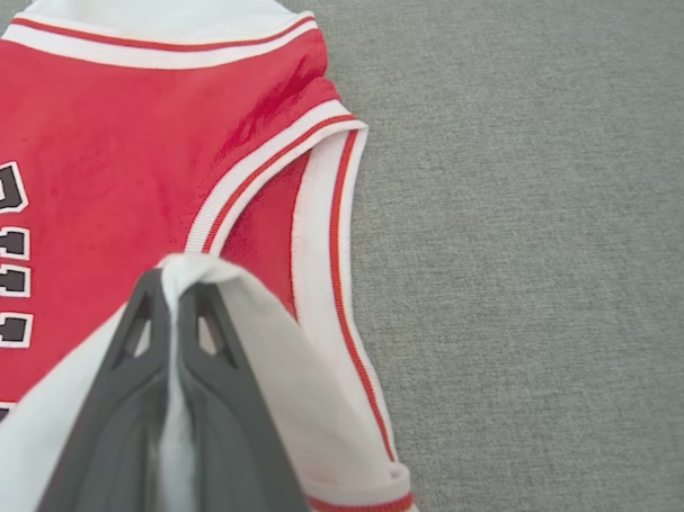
Quick one: the spot at [126, 240] or the spot at [46, 1], which is farther out from the camera? -> the spot at [46, 1]
Quick one: the spot at [557, 169] or the spot at [576, 393], which is farther out from the camera? -> the spot at [557, 169]
Estimate the camera's range to the spot at [65, 47]. -> about 24.5 cm
Need depth of the spot at [229, 79] from the camera. -> about 24.1 cm
From the camera, how far is the spot at [348, 147]? -> about 24.3 cm
Can you measure the spot at [348, 147] to the spot at [126, 240]? -> about 10.2 cm
